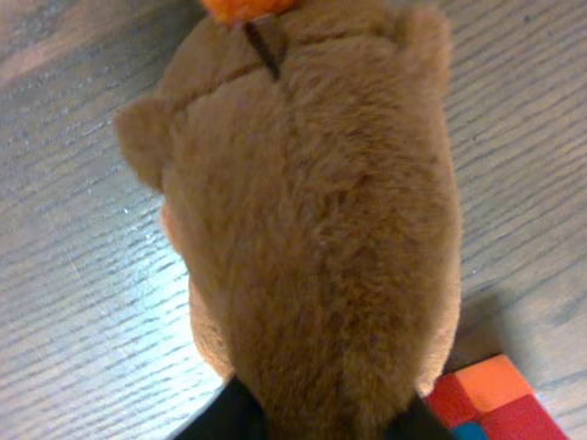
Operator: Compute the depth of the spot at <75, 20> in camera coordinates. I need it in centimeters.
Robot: 11.6 centimeters
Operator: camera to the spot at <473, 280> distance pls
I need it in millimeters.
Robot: 160 millimeters
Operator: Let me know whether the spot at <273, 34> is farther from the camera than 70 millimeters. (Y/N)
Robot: Y
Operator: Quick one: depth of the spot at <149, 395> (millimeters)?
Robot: 167 millimeters
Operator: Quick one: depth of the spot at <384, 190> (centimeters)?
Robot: 7.6 centimeters
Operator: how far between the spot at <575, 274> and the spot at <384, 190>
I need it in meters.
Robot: 0.138 meters
